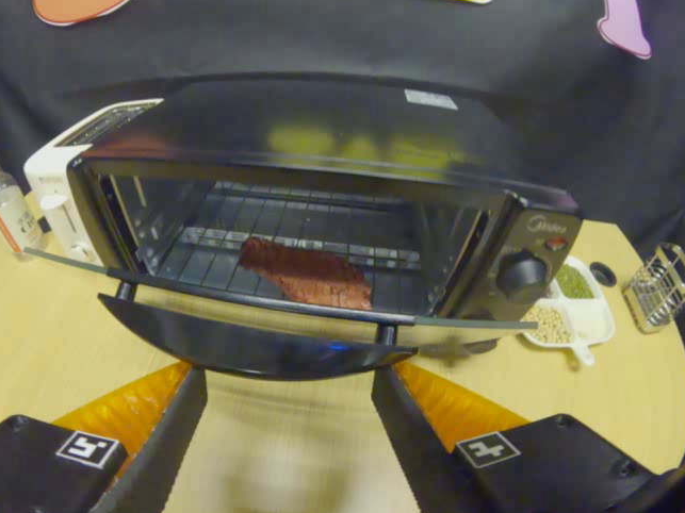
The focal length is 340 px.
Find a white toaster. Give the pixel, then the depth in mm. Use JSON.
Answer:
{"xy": [49, 167], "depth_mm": 229}

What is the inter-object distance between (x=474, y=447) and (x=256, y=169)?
0.554ft

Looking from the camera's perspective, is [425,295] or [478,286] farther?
[425,295]

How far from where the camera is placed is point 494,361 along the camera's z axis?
0.30 m

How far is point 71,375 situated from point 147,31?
0.55 m

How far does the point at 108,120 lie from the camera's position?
32.1 cm

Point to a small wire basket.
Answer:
(657,286)

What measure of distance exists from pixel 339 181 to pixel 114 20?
0.53 metres

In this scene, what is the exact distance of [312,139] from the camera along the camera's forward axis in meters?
0.20

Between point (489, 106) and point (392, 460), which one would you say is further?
point (489, 106)

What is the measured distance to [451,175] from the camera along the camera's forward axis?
0.575 ft

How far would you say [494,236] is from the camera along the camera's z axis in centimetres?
19.0

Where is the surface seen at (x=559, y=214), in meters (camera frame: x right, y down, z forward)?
(0.129, -0.025, 0.169)

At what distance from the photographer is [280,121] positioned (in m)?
0.22

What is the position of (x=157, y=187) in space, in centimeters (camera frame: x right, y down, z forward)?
(-15.3, -6.4, 25.0)

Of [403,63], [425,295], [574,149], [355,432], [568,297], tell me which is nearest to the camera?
[355,432]

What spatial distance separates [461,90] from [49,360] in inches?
26.30

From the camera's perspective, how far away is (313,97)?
10.61 inches

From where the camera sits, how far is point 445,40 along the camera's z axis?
39.3cm
